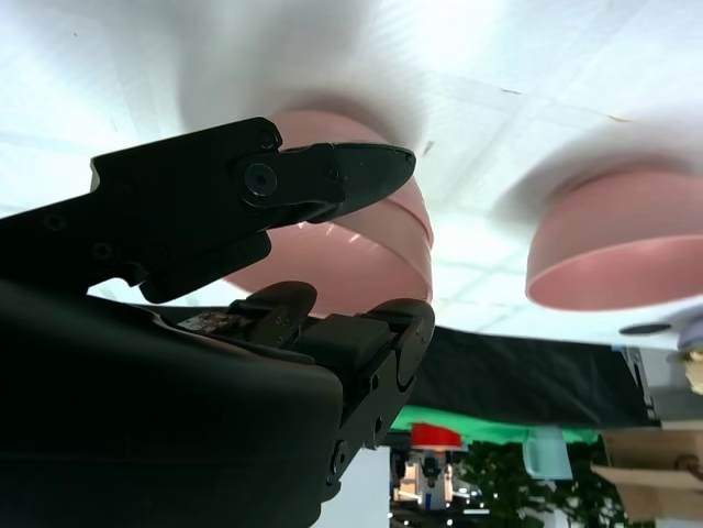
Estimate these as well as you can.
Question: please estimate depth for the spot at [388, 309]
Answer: 14.8 cm or so.

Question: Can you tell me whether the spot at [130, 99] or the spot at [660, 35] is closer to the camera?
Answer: Going with the spot at [660, 35].

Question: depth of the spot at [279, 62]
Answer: Around 18.6 cm.

